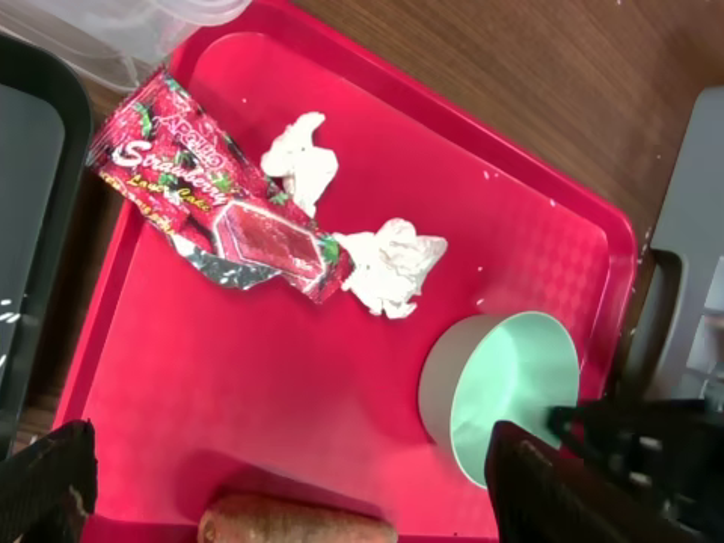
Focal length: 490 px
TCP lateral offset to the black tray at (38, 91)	left by 111 mm
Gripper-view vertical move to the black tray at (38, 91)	up
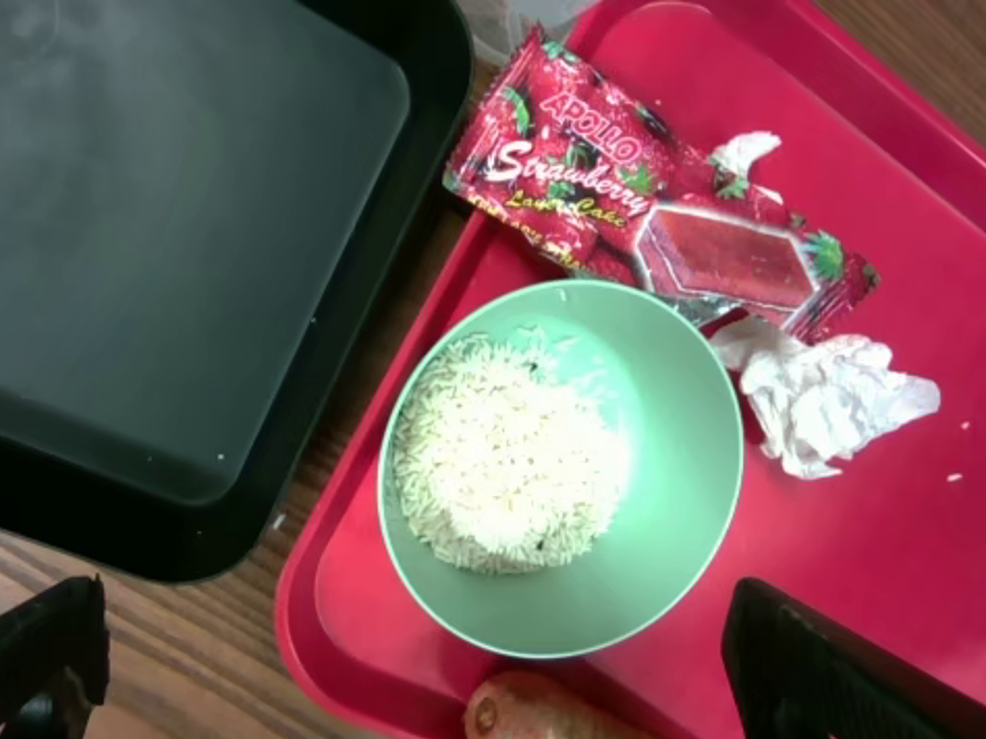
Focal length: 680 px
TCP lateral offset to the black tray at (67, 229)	left by 109 mm
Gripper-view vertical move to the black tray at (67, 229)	up
